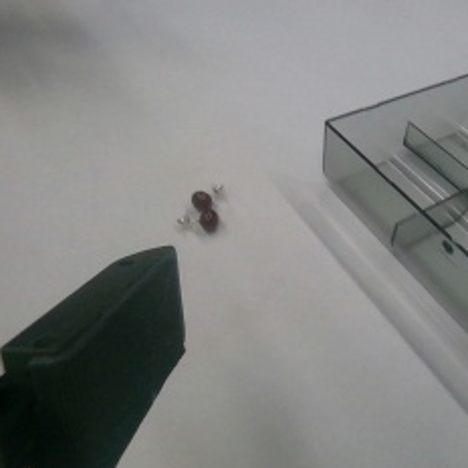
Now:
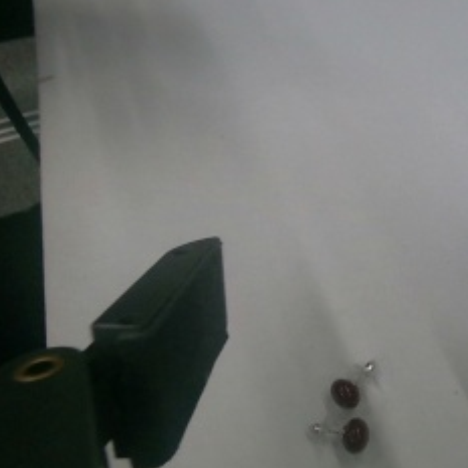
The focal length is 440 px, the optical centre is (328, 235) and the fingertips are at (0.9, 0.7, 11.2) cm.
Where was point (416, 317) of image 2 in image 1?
[251, 165]
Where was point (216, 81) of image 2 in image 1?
[100, 56]
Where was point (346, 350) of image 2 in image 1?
[202, 182]
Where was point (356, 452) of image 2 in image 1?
[211, 233]
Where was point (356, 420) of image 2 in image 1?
[208, 210]
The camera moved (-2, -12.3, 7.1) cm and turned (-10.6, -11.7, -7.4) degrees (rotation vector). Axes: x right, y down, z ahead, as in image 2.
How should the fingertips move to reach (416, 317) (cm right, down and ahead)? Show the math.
Match in image 1: (251, 165)
Lens distortion: small
Corrected for the turn = (251, 165) rotated by (10.6, 11.7, 7.4) degrees = (355, 75)
Disparity in y = 75 - 317 = -242 px
Pixels from centre = 75 - 235 = -160 px
Depth = (focal length * move down - pixels from centre * move ahead) / disparity = (440 * (-12.3) - (-160) * 7.1) / (-242) = (-5412 - (-1136)) / (-242) = -4276 / (-242) = 17.7 cm
Right of the camera = (x - centre x) * depth / focal length = (416 - 328) * 17.7 / 440 = 3.5 cm
Down from the camera = (y - centre y) * depth / focal length = (317 - 235) * 17.7 / 440 = 3.3 cm
Offset = (right, down, depth) - fingertips = (3.5, 3.3, 17.7) - (0.9, 0.7, 11.2) = (2.6, 2.6, 6.5) cm
If I closed now, would that point be between the fingertips? no
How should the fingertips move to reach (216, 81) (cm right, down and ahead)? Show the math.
Match in image 1: (100, 56)
Lens distortion: small
Corrected for the turn = (100, 56) rotated by (10.6, 11.7, 7.4) degrees = (218, -53)
Disparity in y = -53 - 81 = -134 px
Pixels from centre = -53 - 235 = -288 px
Depth = (focal length * move down - pixels from centre * move ahead) / disparity = (440 * (-12.3) - (-288) * 7.1) / (-134) = (-5412 - (-2044.8)) / (-134) = -3367.2 / (-134) = 25.1 cm
Right of the camera = (x - centre x) * depth / focal length = (216 - 328) * 25.1 / 440 = -6.4 cm
Down from the camera = (y - centre y) * depth / focal length = (81 - 235) * 25.1 / 440 = -8.8 cm
Offset = (right, down, depth) - fingertips = (-6.4, -8.8, 25.1) - (0.9, 0.7, 11.2) = (-7.3, -9.5, 13.9) cm
If I closed now, would that point be between the fingertips? no
